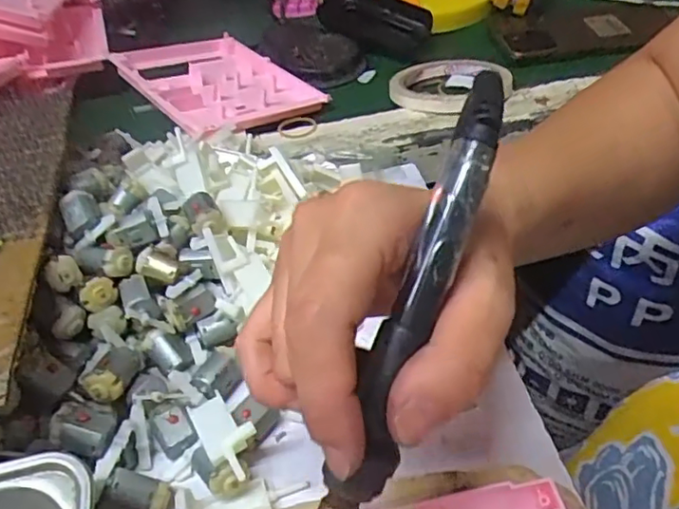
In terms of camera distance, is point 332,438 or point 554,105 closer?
point 332,438

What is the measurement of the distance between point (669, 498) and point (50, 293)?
351 mm

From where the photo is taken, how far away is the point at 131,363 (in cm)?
31.3

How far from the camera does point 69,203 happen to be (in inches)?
13.59

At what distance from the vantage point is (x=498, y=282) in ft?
0.626

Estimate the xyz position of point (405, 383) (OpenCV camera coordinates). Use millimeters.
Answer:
(19, 36, 168)

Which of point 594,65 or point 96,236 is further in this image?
point 594,65

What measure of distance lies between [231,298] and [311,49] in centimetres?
31.3

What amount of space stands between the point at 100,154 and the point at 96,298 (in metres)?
0.160

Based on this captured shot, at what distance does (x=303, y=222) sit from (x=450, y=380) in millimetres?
72

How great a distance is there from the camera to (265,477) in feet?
0.938

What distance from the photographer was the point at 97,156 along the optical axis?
43.7 cm

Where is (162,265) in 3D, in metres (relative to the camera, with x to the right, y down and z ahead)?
(-0.100, 0.006, 0.337)

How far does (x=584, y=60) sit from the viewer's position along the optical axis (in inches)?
21.55

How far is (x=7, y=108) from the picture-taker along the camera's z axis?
1.314 ft

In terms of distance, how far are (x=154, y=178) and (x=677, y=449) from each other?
0.363 m

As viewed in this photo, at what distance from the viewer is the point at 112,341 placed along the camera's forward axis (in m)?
0.317

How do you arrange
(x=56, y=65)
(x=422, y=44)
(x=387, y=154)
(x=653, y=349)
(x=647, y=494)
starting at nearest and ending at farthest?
(x=647, y=494) → (x=387, y=154) → (x=56, y=65) → (x=422, y=44) → (x=653, y=349)

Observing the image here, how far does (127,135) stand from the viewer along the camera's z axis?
1.581ft

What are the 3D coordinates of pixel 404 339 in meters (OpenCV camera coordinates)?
(0.019, 0.025, 0.178)

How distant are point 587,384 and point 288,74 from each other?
56.9 centimetres

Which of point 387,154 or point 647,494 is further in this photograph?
point 387,154

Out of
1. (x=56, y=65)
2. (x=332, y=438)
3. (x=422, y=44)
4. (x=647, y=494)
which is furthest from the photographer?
(x=422, y=44)
